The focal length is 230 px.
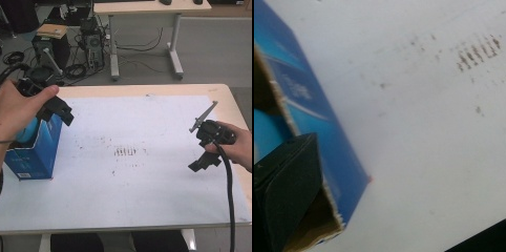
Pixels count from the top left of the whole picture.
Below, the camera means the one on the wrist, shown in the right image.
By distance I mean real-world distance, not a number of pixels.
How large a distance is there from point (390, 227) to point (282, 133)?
216 mm

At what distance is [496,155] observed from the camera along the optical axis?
1.053 ft

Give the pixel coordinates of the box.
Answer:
(318, 115)

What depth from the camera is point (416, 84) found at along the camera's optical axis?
327mm

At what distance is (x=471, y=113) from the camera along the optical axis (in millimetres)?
323

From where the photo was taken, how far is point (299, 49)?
31.5cm

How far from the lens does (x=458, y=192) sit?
322 mm

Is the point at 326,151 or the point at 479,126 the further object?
the point at 479,126

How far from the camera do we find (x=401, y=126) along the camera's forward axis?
32.7 centimetres

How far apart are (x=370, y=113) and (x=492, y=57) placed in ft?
0.653

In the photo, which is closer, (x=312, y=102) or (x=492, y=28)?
(x=312, y=102)

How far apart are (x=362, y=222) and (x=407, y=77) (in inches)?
8.55

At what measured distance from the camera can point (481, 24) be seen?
323 millimetres

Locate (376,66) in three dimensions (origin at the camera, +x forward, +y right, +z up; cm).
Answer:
(33.0, -0.5, 8.5)

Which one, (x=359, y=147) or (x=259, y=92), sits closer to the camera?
(x=259, y=92)

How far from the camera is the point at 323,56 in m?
0.333

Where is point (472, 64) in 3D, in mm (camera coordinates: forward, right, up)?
(323, 136, 90)

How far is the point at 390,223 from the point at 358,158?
104 millimetres
